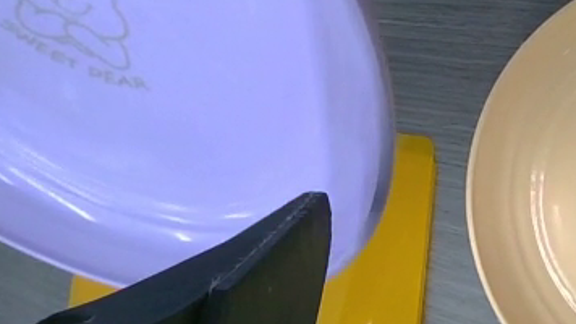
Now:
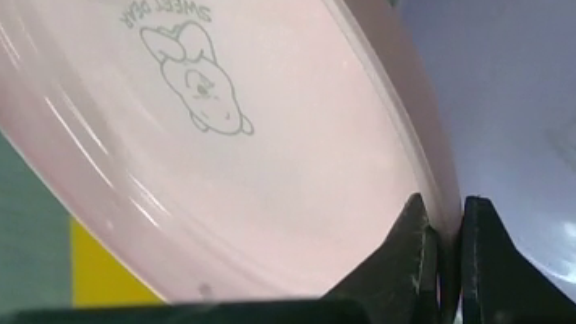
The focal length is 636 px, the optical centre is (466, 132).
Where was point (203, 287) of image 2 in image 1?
hidden
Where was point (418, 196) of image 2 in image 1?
on the gripper
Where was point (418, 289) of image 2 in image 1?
on the gripper
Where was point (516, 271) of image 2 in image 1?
on the gripper
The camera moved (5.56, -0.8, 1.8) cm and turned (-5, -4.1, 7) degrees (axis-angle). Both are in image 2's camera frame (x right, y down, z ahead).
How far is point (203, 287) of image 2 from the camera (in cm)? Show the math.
Same point in image 1: hidden, so can't triangulate
Estimated depth: about 22.8 cm
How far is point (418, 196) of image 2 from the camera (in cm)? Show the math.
Same point in image 1: it moves with the camera, so can't triangulate
Estimated depth: about 13.4 cm
